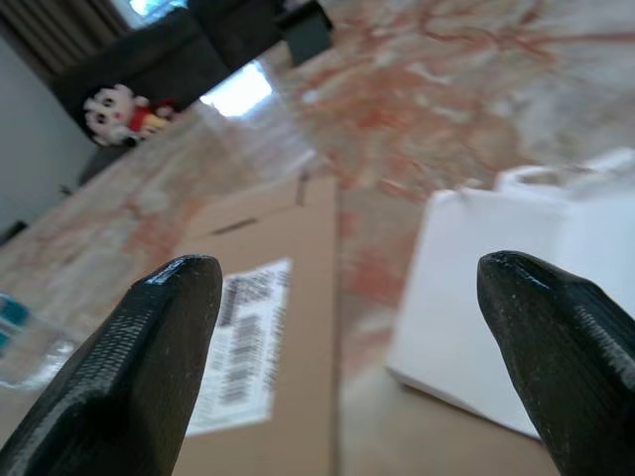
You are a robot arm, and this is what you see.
What's the camera depth reading for point (490, 145) in cm? A rough figure will do.
25 cm.
What's the range from the camera to point (27, 333) in cm? A rough figure will do.
30 cm.
Between point (593, 120) and point (157, 190), which is nearer the lens?
Point (593, 120).
Measure point (133, 165) to point (297, 319), straight line. Answer in cm. A rough figure will do.
58 cm.
Roughly how much farther back than point (578, 302) is point (133, 165) in cm? A rough figure will do.
60 cm.
Is point (297, 319) out past 10 cm from the camera?
Yep.
